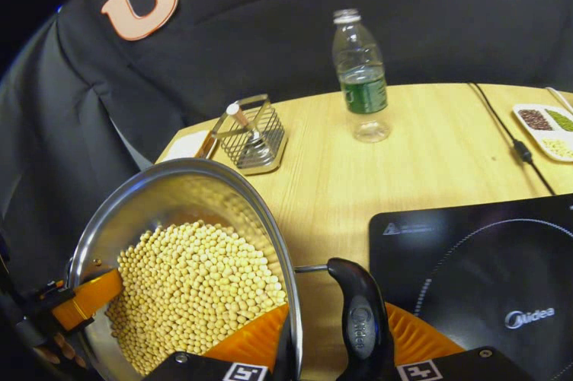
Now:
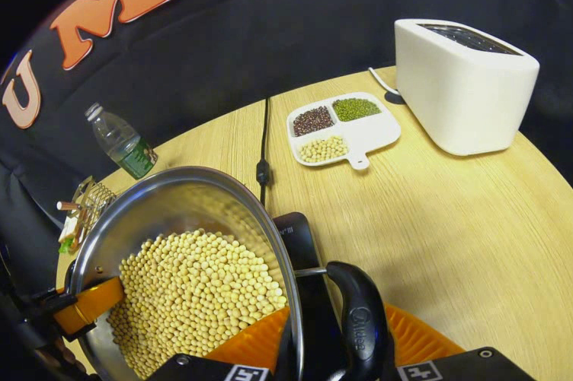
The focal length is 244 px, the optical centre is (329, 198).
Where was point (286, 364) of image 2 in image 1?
on the gripper
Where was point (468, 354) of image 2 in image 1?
on the gripper
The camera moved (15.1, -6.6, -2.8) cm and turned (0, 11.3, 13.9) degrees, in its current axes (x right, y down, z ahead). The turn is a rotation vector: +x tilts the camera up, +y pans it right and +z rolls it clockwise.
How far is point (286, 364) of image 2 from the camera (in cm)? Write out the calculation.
In image 1: it moves with the camera, so can't triangulate
Depth ≈ 7.7 cm
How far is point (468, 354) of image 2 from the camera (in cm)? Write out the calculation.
In image 1: it moves with the camera, so can't triangulate
Depth ≈ 6.4 cm
